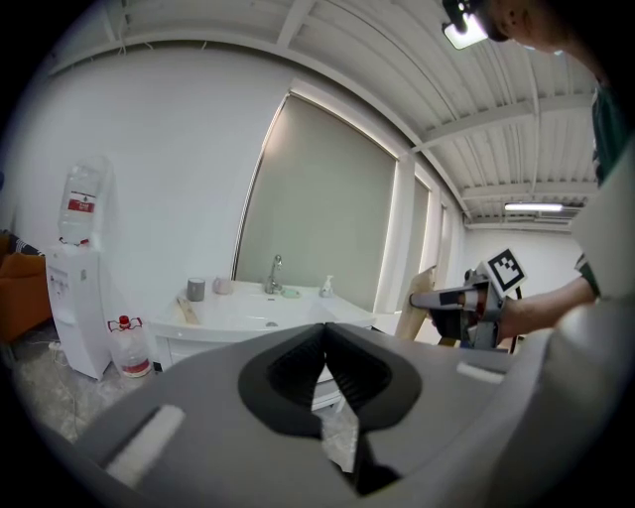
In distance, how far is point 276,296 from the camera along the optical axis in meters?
0.91

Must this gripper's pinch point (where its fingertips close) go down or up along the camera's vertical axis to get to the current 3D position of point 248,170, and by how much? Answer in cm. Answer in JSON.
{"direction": "up", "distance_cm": 58.7}

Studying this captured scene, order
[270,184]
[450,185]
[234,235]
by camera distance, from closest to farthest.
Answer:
1. [234,235]
2. [270,184]
3. [450,185]

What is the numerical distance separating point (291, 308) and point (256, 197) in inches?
32.07

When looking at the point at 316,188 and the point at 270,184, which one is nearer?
the point at 270,184

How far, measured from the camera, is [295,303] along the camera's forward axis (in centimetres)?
91.6

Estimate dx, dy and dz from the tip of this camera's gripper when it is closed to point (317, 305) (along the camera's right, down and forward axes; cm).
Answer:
(-1.5, 29.2, 84.4)

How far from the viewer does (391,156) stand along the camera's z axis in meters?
1.72

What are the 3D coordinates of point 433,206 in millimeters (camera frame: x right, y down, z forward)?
(2019, -814, 2215)

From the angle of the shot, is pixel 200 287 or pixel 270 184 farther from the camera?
pixel 270 184

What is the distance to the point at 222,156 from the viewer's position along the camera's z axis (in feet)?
2.48

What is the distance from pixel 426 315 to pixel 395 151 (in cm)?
223.0

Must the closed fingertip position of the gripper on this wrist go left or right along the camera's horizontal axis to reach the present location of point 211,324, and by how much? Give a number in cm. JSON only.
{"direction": "left", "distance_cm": 38.2}

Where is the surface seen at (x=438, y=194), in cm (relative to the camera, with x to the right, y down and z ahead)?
(212.1, -103.2, 215.7)

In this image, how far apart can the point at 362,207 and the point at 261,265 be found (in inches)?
45.73

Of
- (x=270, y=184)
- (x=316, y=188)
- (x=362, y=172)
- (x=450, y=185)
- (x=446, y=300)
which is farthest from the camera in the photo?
(x=450, y=185)

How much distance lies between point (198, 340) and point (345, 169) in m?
1.68

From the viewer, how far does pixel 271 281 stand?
2.969 ft

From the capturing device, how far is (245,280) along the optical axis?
1026 millimetres

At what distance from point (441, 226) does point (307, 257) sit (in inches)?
111.03

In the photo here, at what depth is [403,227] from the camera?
1.66 meters

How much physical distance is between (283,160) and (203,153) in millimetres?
600

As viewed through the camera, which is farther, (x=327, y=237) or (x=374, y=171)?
(x=374, y=171)

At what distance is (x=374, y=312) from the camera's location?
5.677 ft

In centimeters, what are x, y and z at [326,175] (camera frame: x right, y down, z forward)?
(7.4, -72.3, 129.7)

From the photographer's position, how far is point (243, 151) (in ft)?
2.66

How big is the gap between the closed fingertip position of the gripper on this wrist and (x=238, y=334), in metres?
0.51
